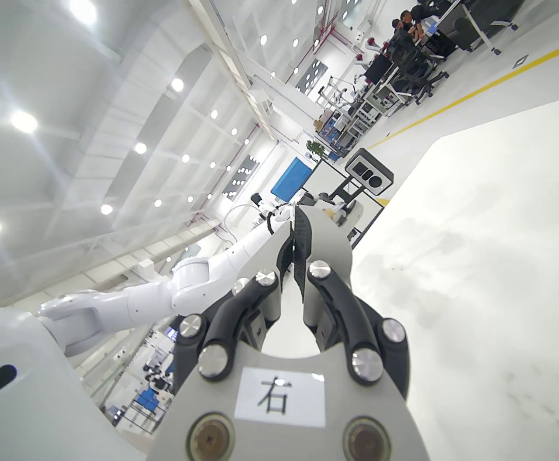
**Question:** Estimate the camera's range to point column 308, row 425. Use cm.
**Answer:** It's about 4.6 centimetres away.

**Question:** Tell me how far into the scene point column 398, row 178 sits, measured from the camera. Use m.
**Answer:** It's 2.447 metres away.

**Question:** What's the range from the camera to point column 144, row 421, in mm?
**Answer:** 3451 millimetres or so.

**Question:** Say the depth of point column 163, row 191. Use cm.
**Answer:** It's roughly 477.8 centimetres from the lens.

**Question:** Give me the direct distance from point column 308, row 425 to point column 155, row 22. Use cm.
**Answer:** Approximately 391.1 centimetres.

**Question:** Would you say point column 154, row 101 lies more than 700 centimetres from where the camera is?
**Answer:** No.

